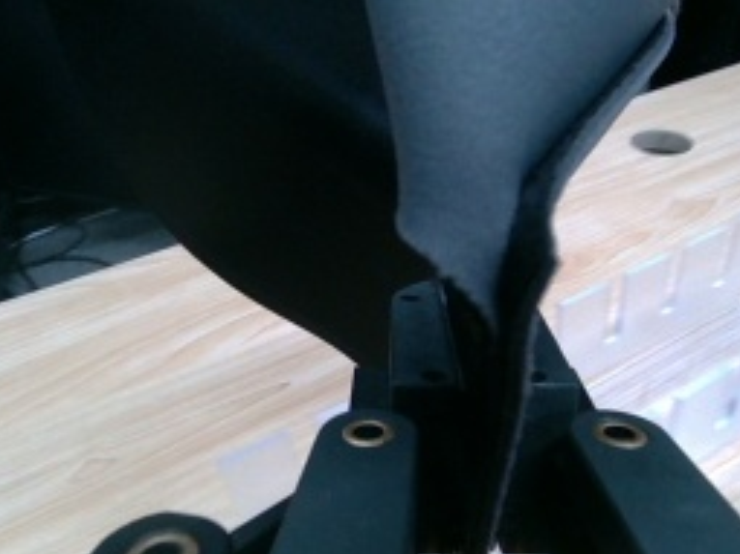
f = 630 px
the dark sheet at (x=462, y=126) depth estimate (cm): 6.4
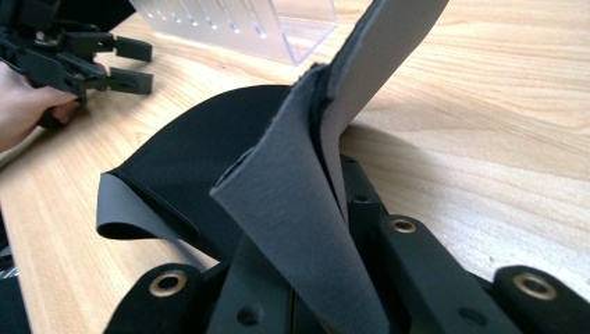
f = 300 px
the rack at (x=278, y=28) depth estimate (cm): 24.5
